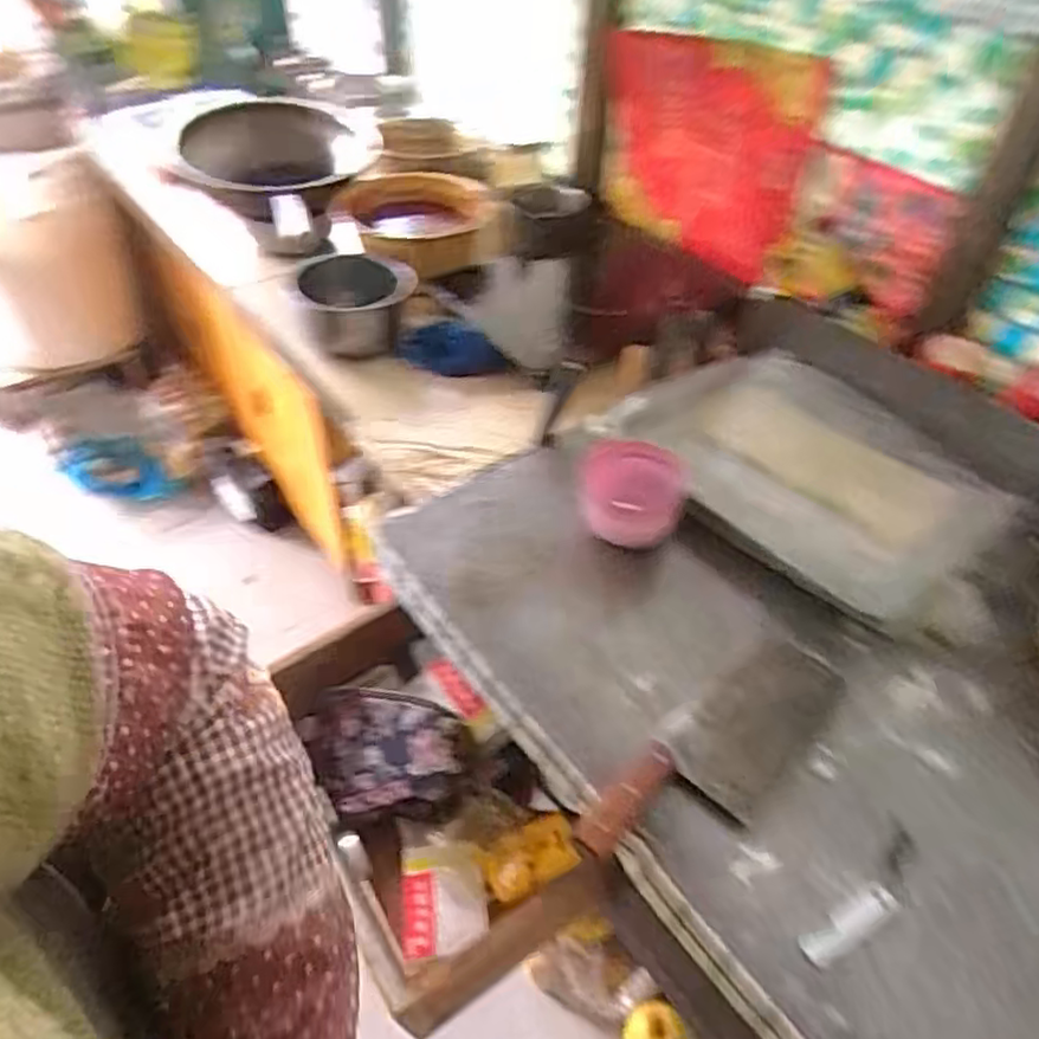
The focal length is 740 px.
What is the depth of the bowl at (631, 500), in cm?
81.9
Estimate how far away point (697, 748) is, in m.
0.621
